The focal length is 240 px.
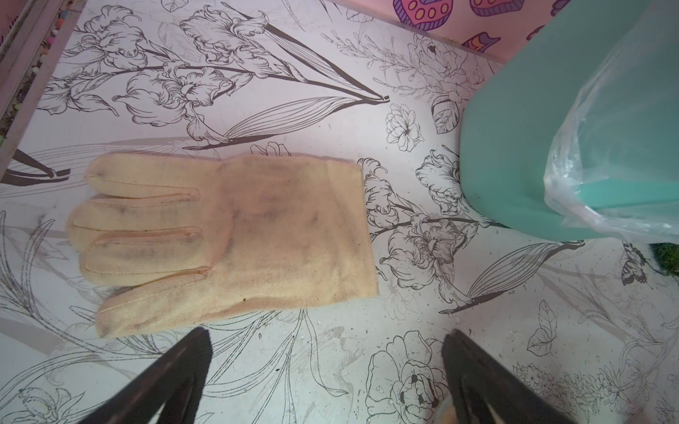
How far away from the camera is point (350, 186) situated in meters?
0.25

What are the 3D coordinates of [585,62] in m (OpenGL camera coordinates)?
(0.199, 0.105, -0.185)

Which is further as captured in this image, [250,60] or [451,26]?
[451,26]

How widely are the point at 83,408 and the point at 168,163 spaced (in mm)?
174

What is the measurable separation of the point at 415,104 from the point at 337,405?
1.095ft

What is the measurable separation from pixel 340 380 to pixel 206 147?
0.23 metres

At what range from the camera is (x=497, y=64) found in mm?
405

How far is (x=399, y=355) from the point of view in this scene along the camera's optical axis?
229mm

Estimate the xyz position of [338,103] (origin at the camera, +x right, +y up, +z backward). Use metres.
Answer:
(0.012, 0.118, -0.289)

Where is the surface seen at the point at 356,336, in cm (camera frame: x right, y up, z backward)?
(2.6, -11.3, -22.3)

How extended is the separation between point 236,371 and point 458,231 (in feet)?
0.88

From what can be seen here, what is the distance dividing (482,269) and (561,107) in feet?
0.56

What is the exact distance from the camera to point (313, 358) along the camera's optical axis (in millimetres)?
208

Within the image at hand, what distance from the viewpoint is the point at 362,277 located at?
0.23 m

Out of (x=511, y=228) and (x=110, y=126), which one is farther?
(x=511, y=228)

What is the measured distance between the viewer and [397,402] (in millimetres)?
217

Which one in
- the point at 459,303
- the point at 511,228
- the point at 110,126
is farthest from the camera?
the point at 511,228

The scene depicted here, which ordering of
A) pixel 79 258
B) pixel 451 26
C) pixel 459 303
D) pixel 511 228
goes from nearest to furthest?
pixel 79 258
pixel 459 303
pixel 511 228
pixel 451 26

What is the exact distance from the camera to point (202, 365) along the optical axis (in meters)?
0.09

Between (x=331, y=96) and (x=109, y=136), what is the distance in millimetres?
222

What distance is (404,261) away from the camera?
10.13 inches

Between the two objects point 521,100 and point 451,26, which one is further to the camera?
point 451,26

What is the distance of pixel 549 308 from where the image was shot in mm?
294
